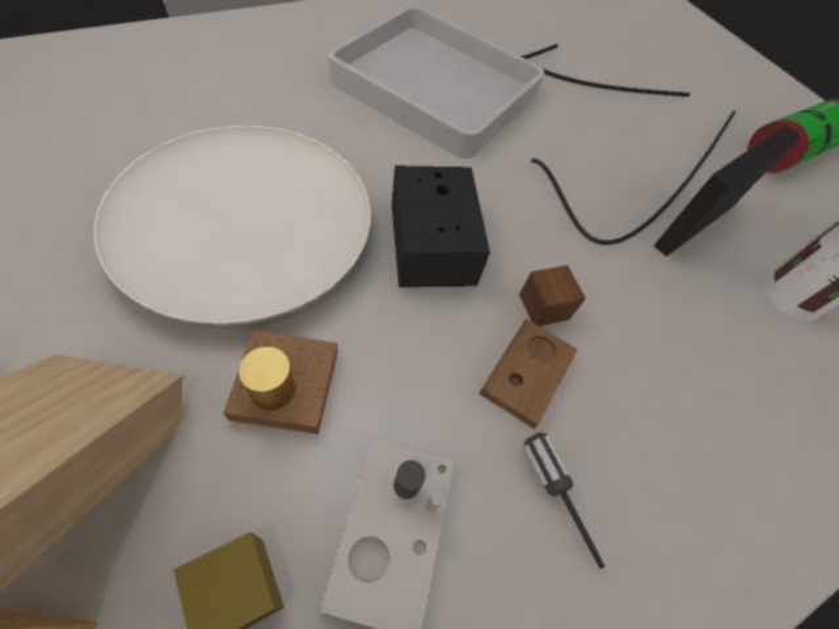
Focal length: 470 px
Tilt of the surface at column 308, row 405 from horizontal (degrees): 0
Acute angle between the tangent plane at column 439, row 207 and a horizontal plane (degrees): 0
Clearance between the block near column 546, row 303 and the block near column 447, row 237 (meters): 0.042
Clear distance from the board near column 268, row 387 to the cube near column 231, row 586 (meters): 0.080
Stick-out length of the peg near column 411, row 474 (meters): 0.034
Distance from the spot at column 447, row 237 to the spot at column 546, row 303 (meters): 0.106
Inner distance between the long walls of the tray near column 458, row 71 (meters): 0.175
